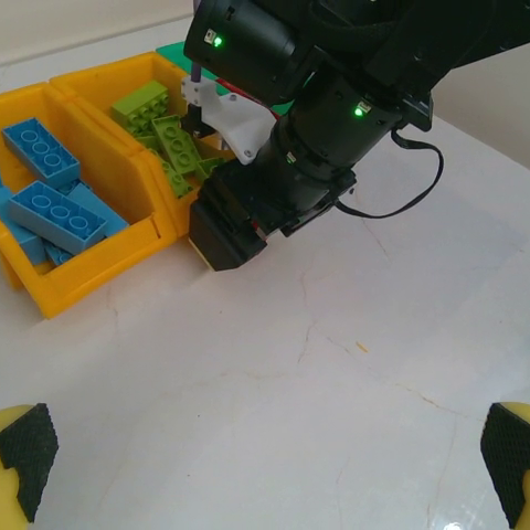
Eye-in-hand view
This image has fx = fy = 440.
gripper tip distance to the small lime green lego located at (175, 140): 39.5 cm
